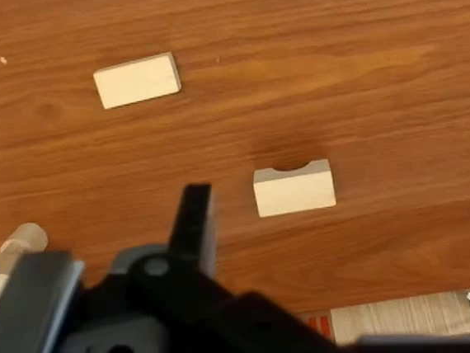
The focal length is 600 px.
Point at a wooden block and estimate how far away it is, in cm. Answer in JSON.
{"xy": [140, 80], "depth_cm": 46.2}
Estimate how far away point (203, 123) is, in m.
0.488
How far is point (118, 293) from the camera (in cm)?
11.1
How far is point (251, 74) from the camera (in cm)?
47.5
